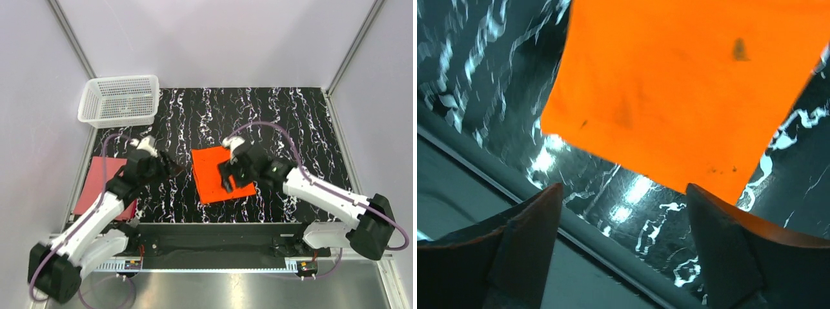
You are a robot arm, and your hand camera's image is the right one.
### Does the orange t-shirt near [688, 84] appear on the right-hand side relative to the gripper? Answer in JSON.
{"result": true}

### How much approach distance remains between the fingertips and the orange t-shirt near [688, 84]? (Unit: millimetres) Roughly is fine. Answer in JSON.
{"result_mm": 114}

